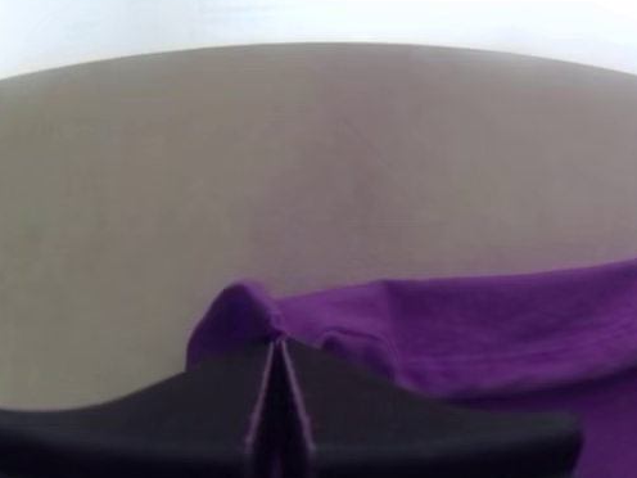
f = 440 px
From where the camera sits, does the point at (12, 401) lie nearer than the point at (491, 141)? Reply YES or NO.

YES.

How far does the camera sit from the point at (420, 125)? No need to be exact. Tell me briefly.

Looks like 7 inches.

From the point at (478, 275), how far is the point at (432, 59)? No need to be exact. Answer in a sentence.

It comes to 4 inches.

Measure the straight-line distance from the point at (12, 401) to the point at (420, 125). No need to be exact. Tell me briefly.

Close to 8 inches.

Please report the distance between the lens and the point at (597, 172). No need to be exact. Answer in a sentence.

The camera is 8 inches from the point at (597, 172).

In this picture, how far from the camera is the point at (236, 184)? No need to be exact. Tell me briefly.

Roughly 7 inches.

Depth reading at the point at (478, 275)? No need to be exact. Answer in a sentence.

The camera is 7 inches from the point at (478, 275).

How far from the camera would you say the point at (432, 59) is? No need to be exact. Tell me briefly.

8 inches, roughly.

